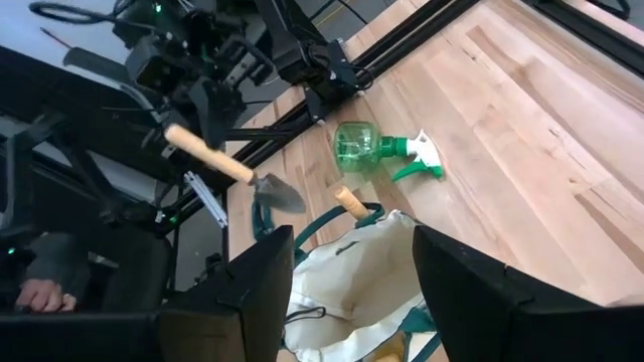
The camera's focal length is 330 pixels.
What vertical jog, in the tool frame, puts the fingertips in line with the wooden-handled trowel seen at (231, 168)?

49 mm down

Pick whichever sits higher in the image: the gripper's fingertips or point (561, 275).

the gripper's fingertips

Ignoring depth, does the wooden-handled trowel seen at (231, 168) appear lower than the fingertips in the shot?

nope

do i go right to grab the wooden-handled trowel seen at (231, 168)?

nope

